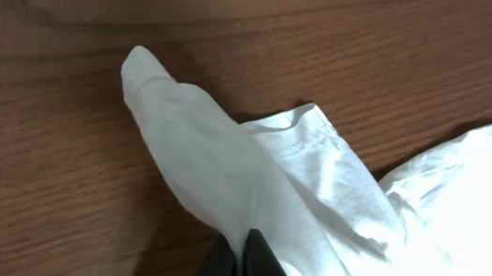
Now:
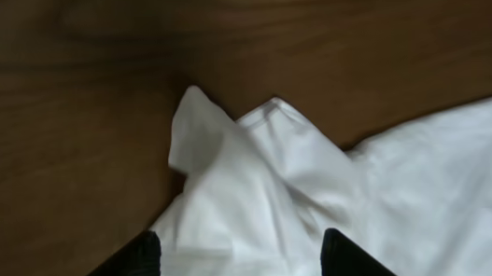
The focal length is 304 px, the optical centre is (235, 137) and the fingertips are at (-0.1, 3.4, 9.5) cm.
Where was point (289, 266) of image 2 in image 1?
out of view
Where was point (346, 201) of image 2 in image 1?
[390, 236]
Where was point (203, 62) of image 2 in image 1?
[209, 57]
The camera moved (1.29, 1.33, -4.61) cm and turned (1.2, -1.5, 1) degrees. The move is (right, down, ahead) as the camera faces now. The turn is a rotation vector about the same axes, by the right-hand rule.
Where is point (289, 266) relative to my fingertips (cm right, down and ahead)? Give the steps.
Match in image 1: out of view, so can't triangulate
Depth ≈ 21.4 cm
Right of the camera = (x - centre x) * depth / focal length = (289 - 235) * 21.4 / 304 = 3.8 cm
Down from the camera = (y - centre y) * depth / focal length = (266 - 137) * 21.4 / 304 = 9.1 cm
From the fingertips = (right, down, depth) - fingertips = (3.8, 9.1, 21.4) - (-0.1, 3.4, 9.5) = (3.9, 5.7, 11.9) cm
Between the fingers? no
